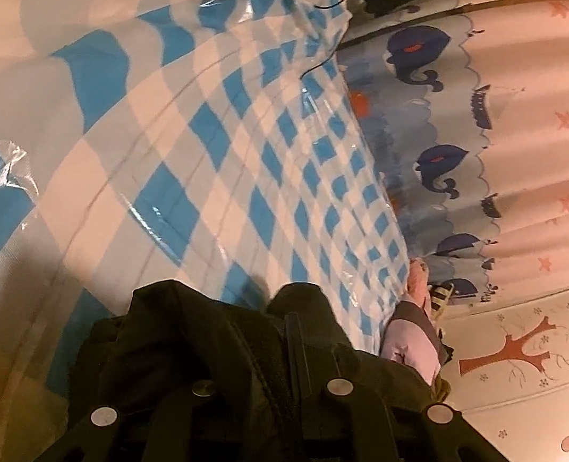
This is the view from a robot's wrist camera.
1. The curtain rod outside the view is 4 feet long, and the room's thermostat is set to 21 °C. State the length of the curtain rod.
4 feet
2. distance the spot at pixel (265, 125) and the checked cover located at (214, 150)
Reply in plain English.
It comes to 6.9 inches.
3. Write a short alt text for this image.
A black gripper in front of a shiny blue-and-white checked sheet, beside pale pink fabric with a sea-themed print.
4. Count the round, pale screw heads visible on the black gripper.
Four
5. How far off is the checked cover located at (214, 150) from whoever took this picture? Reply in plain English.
Somewhere near 11.8 inches.
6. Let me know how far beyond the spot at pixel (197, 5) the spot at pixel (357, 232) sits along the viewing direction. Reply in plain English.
The spot at pixel (357, 232) is farther by 20.7 inches.
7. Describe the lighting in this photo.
The lighting is warm and fairly dim, with bright glints on the shiny checked sheet.
